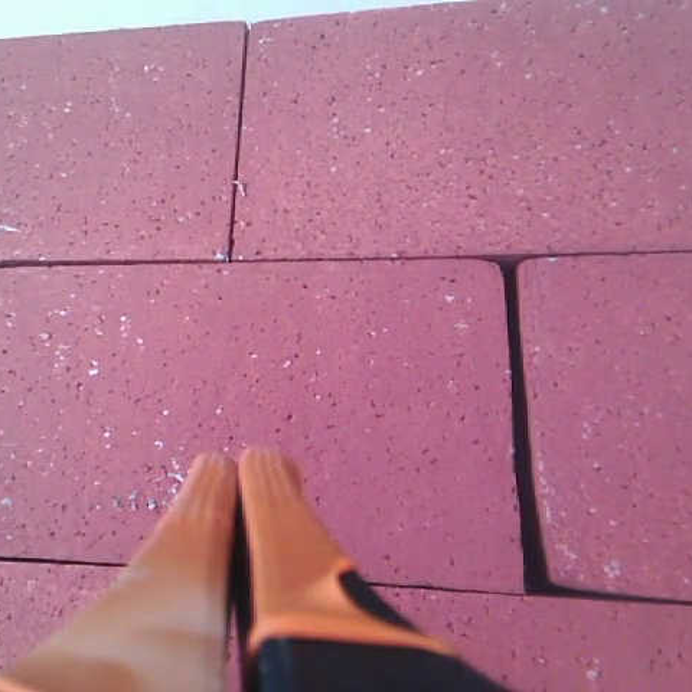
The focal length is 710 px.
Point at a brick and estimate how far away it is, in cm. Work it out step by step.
Pixel: (613, 325)
Endpoints: (613, 257), (613, 591)
Span in the image = 591 - 257 = 334 px
Real span: about 11.5 cm
Distance from the camera = focal length * real span / span in the image = 710 * 11.5 / 334 = 24.4 cm
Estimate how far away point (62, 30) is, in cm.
37.9
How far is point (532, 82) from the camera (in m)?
0.288
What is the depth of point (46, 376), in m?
0.294
